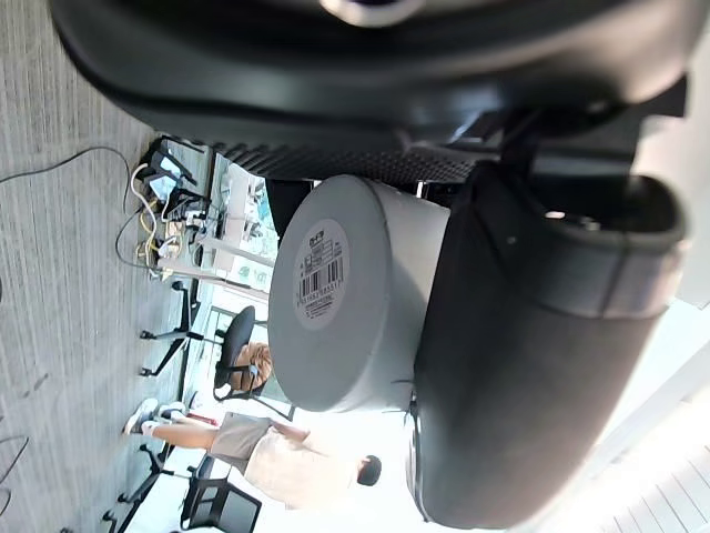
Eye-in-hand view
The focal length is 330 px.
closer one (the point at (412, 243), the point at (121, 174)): The point at (412, 243)
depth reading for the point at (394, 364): 0.073 meters
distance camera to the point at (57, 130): 0.886 meters
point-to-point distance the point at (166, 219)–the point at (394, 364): 1.802 meters
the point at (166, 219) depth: 1.564 meters
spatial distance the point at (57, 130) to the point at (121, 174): 0.316 meters
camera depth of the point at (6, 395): 1.005 meters
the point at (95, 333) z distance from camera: 1.361 meters
